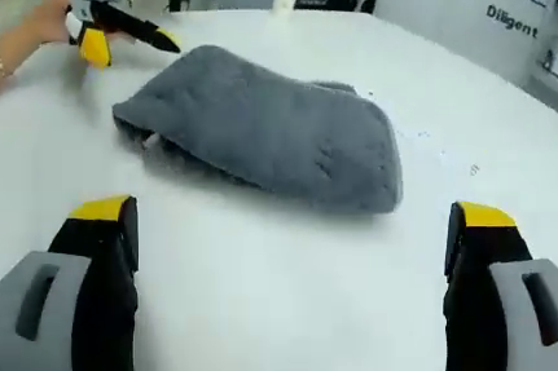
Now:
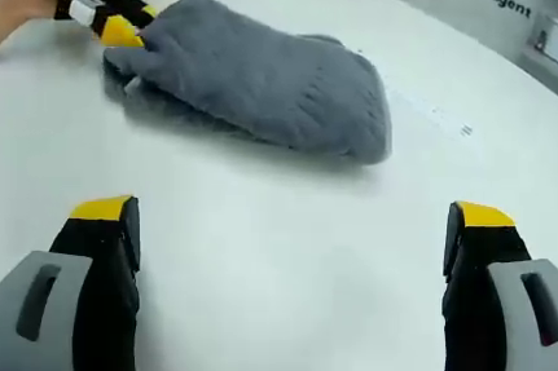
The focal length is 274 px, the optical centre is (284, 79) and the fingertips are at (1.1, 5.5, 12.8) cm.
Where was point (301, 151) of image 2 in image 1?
[314, 206]
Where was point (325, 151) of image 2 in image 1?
[338, 206]
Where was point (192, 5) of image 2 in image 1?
[203, 57]
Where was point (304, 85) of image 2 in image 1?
[316, 138]
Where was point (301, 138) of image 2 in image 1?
[314, 194]
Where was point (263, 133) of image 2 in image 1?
[277, 189]
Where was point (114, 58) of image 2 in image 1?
[128, 114]
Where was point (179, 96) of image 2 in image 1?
[195, 153]
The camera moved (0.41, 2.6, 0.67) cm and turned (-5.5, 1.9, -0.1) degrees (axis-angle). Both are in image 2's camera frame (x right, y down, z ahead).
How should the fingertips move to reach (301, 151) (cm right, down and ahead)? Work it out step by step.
Match in image 1: (314, 206)
Lens distortion: too large to triangulate
Depth: about 21.1 cm
Right of the camera: about 1.3 cm
Down from the camera: about 5.7 cm
Offset = (right, down, depth) - fingertips = (1.3, 5.7, 21.1) - (1.1, 5.5, 12.8) = (0.2, 0.2, 8.3) cm
If I closed now, would that point be between the fingertips? no
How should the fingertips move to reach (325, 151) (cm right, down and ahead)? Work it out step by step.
Match in image 1: (338, 206)
Lens distortion: too large to triangulate
Depth: about 20.4 cm
Right of the camera: about 3.2 cm
Down from the camera: about 5.6 cm
Offset = (right, down, depth) - fingertips = (3.2, 5.6, 20.4) - (1.1, 5.5, 12.8) = (2.1, 0.1, 7.6) cm
If I closed now, would that point be between the fingertips? no
